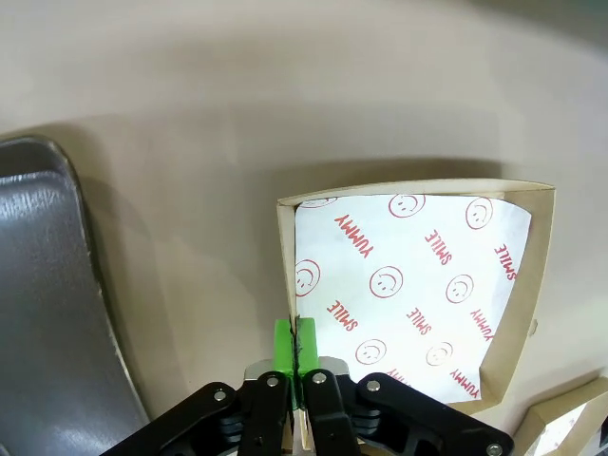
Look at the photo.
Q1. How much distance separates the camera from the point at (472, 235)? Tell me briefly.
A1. Measured from the camera, the point at (472, 235) is 159 mm away.

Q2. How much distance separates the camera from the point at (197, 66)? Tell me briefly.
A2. Measured from the camera, the point at (197, 66) is 134 mm away.

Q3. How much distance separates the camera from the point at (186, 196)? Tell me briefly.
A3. Measured from the camera, the point at (186, 196) is 152 mm away.

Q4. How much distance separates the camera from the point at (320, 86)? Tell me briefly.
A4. Measured from the camera, the point at (320, 86) is 142 mm away.

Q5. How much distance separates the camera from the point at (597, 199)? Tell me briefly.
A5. Measured from the camera, the point at (597, 199) is 169 mm away.

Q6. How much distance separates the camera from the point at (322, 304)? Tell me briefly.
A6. Measured from the camera, the point at (322, 304) is 164 mm away.

